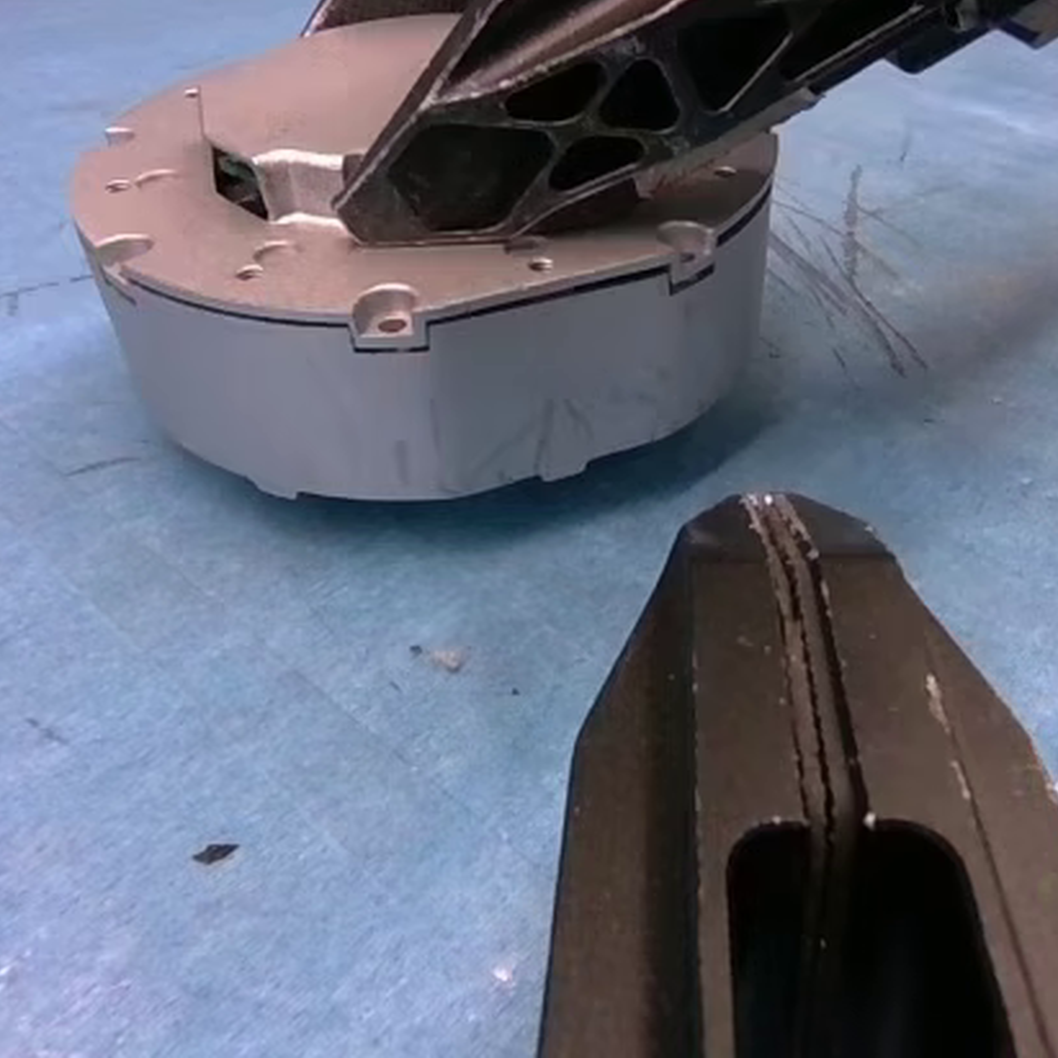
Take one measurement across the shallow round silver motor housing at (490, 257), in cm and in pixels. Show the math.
Real size ~ 8.1 cm
Edge pixels: (88, 257), (765, 257)
Apparent size = 765 - 88 = 677 px
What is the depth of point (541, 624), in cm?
11.9
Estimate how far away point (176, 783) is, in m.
0.101
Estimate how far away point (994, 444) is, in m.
0.153
